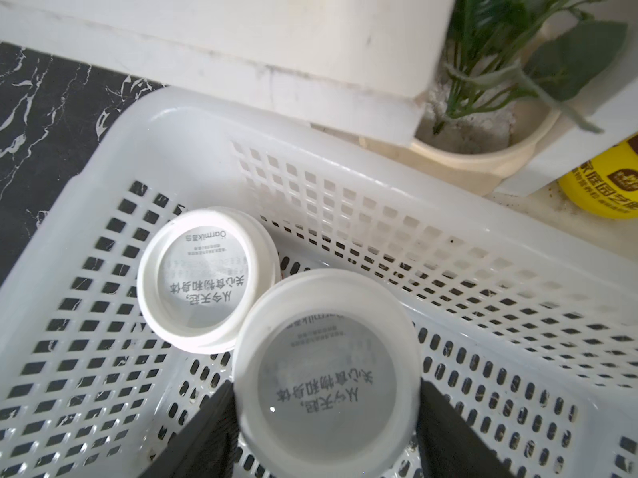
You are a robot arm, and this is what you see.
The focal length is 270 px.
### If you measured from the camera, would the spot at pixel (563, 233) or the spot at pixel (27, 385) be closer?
the spot at pixel (563, 233)

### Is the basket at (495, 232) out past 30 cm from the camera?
no

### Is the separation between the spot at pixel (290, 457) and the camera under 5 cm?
no

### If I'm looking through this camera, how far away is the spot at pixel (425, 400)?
8.4 cm

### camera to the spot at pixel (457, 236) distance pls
11.5 cm

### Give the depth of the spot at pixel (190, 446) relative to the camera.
6.3 cm

